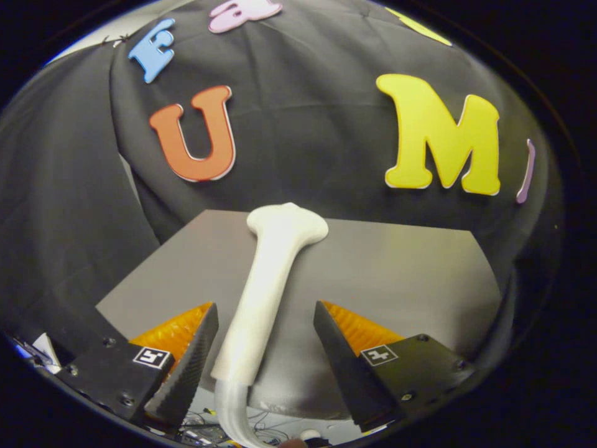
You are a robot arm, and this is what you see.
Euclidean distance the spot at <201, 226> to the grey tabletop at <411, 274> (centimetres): 29.8
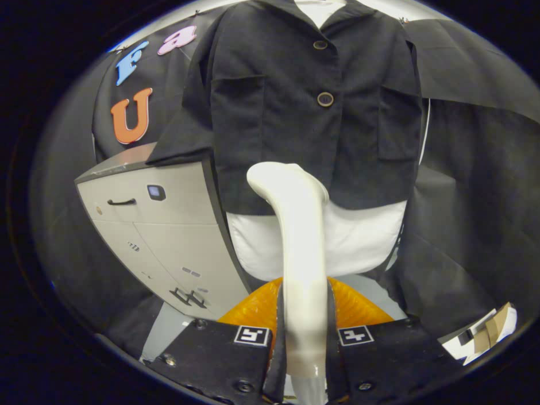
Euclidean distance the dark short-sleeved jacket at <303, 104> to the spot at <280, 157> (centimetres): 8.9
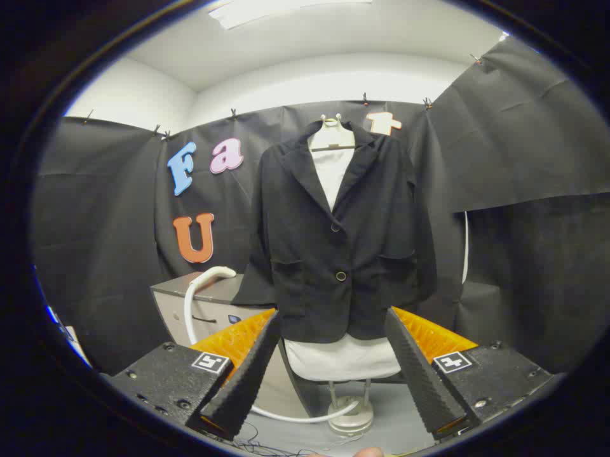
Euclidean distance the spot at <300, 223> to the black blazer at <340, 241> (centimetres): 10.0
